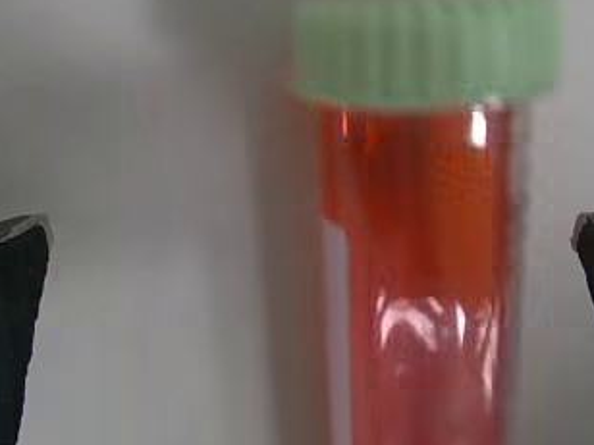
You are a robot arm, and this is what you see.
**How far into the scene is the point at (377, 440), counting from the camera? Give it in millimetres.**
~120 mm

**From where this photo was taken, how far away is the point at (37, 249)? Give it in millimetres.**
~96 mm

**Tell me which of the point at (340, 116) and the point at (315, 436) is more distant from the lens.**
the point at (315, 436)

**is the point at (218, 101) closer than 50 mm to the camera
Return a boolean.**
false

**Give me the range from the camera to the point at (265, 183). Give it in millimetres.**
~124 mm

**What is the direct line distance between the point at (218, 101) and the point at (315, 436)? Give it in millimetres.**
~64 mm

